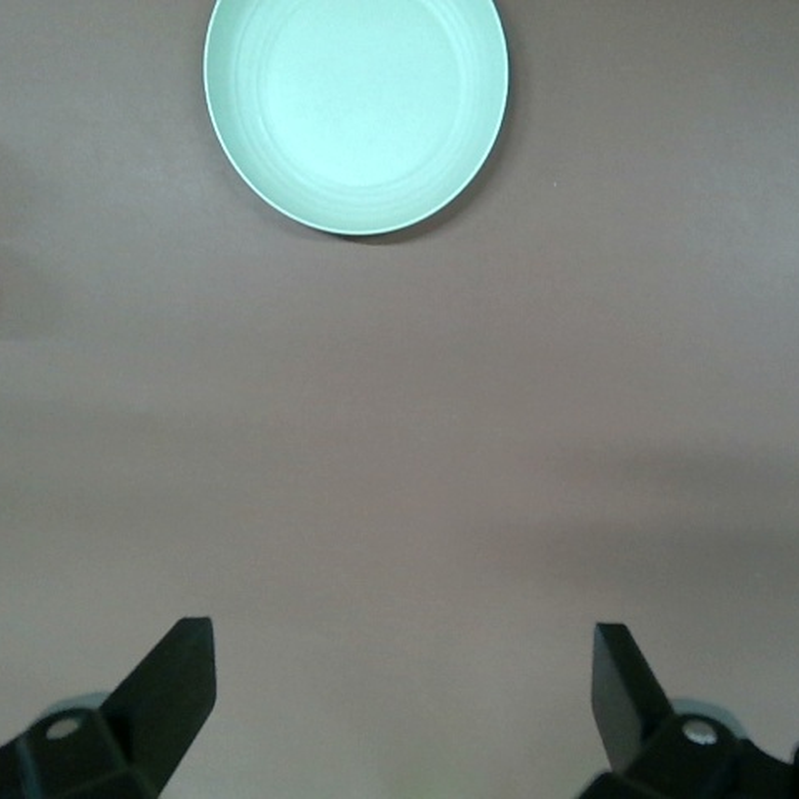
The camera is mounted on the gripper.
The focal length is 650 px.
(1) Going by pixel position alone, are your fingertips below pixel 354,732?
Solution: No.
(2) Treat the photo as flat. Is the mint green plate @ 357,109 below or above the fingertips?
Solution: In the photo, the mint green plate @ 357,109 is above the fingertips.
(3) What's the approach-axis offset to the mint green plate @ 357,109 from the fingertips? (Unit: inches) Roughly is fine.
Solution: 14 inches.
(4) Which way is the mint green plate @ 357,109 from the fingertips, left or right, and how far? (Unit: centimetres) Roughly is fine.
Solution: Something like 6 centimetres to the left.
